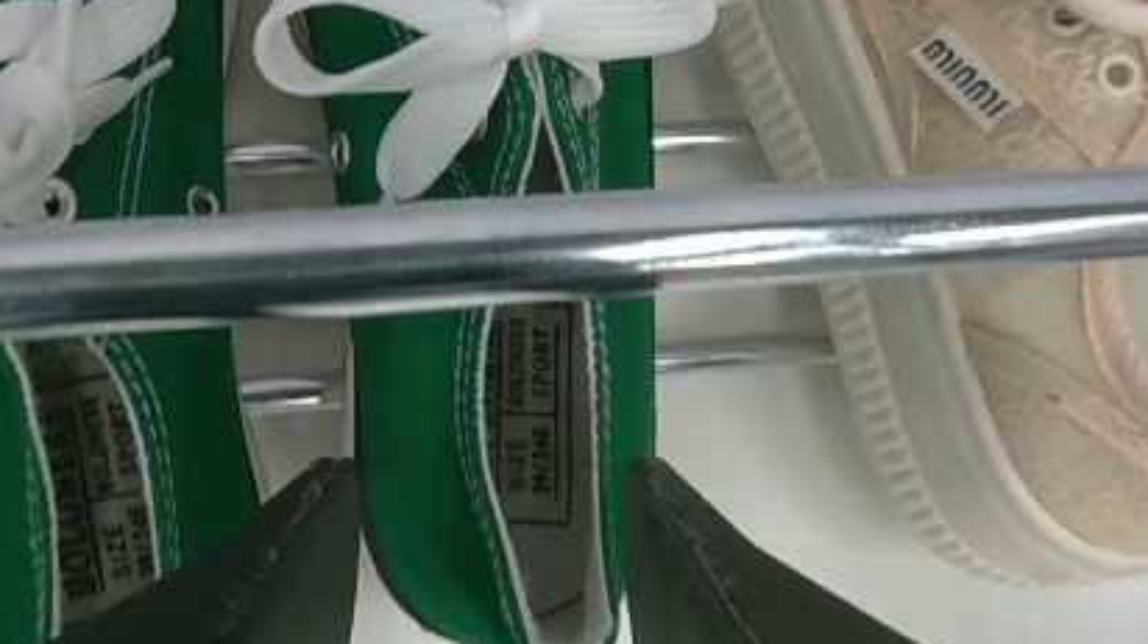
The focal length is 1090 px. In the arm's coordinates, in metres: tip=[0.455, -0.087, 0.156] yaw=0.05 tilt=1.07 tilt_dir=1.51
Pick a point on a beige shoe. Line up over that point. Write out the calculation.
Beige shoe: pixel (1024, 305)
Spot straight below the gripper: (434, 504)
Offset right in the picture ≈ 0.118 m
Offset up in the picture ≈ 0.039 m
Picture right, in the arm's axes = (cos(yaw), sin(yaw)) = (cos(0.05), sin(0.05)) = (0.999, 0.050)
Picture up, in the arm's axes = (-sin(yaw), cos(yaw)) = (-0.050, 0.999)
Move = offset right × picture right + offset up × picture up = 0.118 × (0.999, 0.050) + 0.039 × (-0.050, 0.999) = (0.116, 0.045) m
Goal = tip + move = (0.455, -0.087) + (0.116, 0.045) = (0.571, -0.042) m
Length of the move = √(0.116² + 0.045²) = 0.124 m
Lined up already (within 0.02 m)? 0.124 ≥ 0.02, so no
